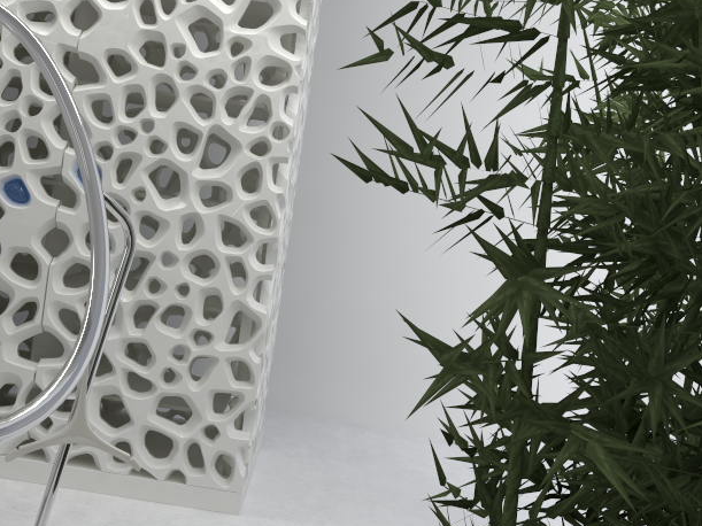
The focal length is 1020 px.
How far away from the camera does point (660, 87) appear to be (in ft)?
6.02

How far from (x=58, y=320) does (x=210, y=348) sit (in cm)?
71

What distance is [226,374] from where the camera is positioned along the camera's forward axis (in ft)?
14.8

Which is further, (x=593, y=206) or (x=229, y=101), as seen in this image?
(x=229, y=101)

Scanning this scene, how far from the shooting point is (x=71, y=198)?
198 inches

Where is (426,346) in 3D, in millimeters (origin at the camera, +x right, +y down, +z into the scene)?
(111, 123, 1529)

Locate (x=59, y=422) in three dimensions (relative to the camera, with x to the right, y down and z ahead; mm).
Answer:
(-1315, 719, 4524)

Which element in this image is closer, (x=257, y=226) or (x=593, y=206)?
(x=593, y=206)

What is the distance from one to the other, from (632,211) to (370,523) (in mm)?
3305

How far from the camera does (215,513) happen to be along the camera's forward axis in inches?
178

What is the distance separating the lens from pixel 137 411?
4.53 metres

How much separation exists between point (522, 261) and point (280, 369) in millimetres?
5268

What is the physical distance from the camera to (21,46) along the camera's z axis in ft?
18.2

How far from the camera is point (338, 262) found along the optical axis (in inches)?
267

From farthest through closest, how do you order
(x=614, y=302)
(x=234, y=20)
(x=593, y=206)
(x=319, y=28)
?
(x=319, y=28)
(x=234, y=20)
(x=614, y=302)
(x=593, y=206)

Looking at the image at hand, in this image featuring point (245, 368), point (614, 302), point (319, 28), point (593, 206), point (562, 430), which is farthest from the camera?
point (319, 28)

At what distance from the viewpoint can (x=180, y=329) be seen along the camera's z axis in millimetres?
4544

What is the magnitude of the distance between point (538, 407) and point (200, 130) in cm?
320

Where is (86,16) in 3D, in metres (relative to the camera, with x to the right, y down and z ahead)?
(-1.28, -1.19, 4.82)

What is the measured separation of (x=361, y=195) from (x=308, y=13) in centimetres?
230

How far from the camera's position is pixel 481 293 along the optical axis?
22.3 feet

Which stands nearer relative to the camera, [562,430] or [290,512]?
[562,430]

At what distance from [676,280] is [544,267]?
37cm
